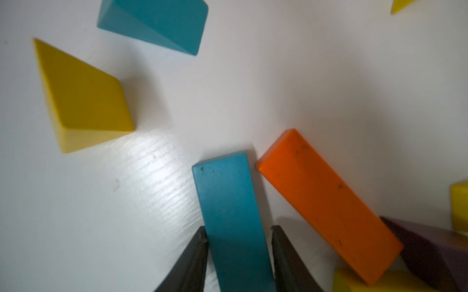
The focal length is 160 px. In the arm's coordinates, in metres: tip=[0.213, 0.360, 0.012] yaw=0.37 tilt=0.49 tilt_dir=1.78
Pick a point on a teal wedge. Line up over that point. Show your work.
Teal wedge: at (157, 22)
Where the gripper would land: (238, 236)
Gap right in the picture ≈ -0.042 m
Gap up in the picture ≈ 0.104 m
Picture right, in the arm's axes = (cos(yaw), sin(yaw)) = (cos(0.37), sin(0.37)) = (0.932, 0.362)
Picture up, in the arm's axes = (-sin(yaw), cos(yaw)) = (-0.362, 0.932)
Move = gap right * picture right + gap up * picture up = -0.042 * (0.932, 0.362) + 0.104 * (-0.362, 0.932) = (-0.077, 0.082) m
New position = tip + move = (0.213, 0.360) + (-0.077, 0.082) = (0.136, 0.442) m
Distance to move = sqrt((-0.077)^2 + 0.082^2) = 0.112 m
Lined up already (within 0.02 m)? 0.112 >= 0.02, so no
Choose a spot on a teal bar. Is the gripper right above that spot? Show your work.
Teal bar: at (227, 202)
Where the gripper would land: (238, 236)
Gap right in the picture ≈ -0.007 m
Gap up in the picture ≈ 0.021 m
Picture right, in the arm's axes = (cos(yaw), sin(yaw)) = (cos(0.37), sin(0.37)) = (0.932, 0.362)
Picture up, in the arm's axes = (-sin(yaw), cos(yaw)) = (-0.362, 0.932)
Move = gap right * picture right + gap up * picture up = -0.007 * (0.932, 0.362) + 0.021 * (-0.362, 0.932) = (-0.014, 0.017) m
New position = tip + move = (0.213, 0.360) + (-0.014, 0.017) = (0.199, 0.377) m
Distance to move = sqrt((-0.014)^2 + 0.017^2) = 0.022 m
Lined up (within 0.02 m)? 0.022 >= 0.02, so no
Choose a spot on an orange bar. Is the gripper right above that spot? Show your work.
Orange bar: at (326, 202)
Where the gripper would land: (238, 236)
Gap right in the picture ≈ 0.048 m
Gap up in the picture ≈ 0.020 m
Picture right, in the arm's axes = (cos(yaw), sin(yaw)) = (cos(0.37), sin(0.37)) = (0.932, 0.362)
Picture up, in the arm's axes = (-sin(yaw), cos(yaw)) = (-0.362, 0.932)
Move = gap right * picture right + gap up * picture up = 0.048 * (0.932, 0.362) + 0.020 * (-0.362, 0.932) = (0.037, 0.036) m
New position = tip + move = (0.213, 0.360) + (0.037, 0.036) = (0.250, 0.396) m
Distance to move = sqrt(0.037^2 + 0.036^2) = 0.052 m
Lined up (within 0.02 m)? 0.052 >= 0.02, so no
